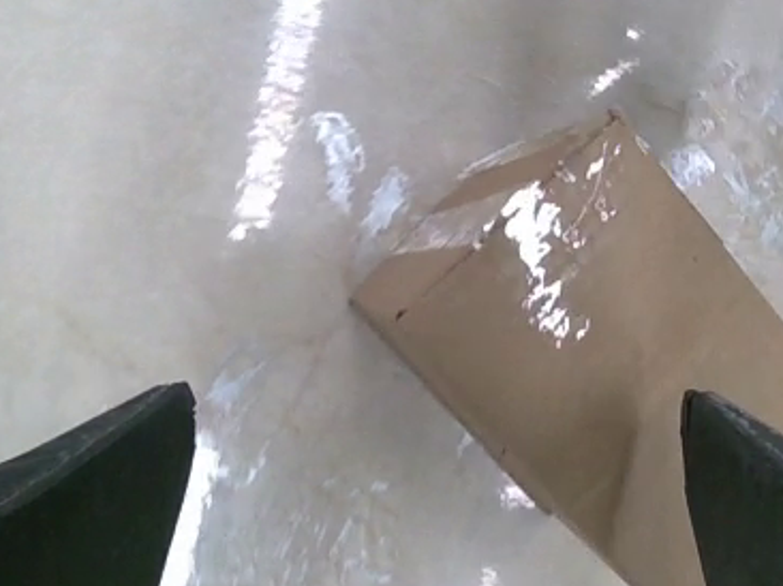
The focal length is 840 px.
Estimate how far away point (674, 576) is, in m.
0.167
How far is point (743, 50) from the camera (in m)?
0.292
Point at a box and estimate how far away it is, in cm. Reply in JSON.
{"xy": [563, 296], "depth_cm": 16.1}
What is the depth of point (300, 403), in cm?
26.3
